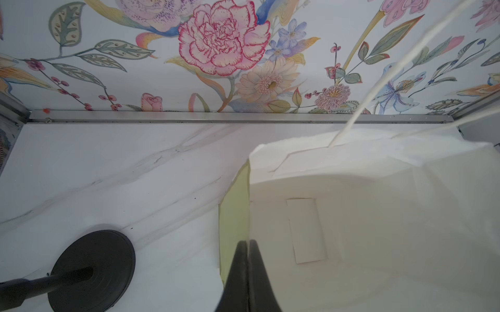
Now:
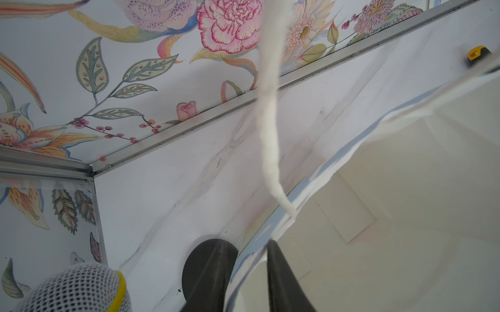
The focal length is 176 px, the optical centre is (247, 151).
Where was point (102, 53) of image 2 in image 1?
[82, 16]
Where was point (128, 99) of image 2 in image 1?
[95, 66]
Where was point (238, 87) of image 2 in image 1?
[206, 104]
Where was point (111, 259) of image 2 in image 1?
out of view
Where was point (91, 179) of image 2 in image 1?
[22, 124]
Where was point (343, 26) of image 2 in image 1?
[306, 96]
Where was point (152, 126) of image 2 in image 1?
[112, 102]
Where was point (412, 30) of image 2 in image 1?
[359, 123]
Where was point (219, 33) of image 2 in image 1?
[197, 51]
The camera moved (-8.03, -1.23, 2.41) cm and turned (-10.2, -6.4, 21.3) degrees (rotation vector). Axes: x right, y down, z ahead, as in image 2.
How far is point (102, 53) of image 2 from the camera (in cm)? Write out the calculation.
Same point in image 1: (82, 16)
Lens distortion: small, but non-square pixels can throw off triangulation
Depth by eye: about 22.8 cm
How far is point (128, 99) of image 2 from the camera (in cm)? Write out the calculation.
Same point in image 1: (95, 66)
Lens distortion: small, but non-square pixels can throw off triangulation
Depth by eye: about 30.6 cm
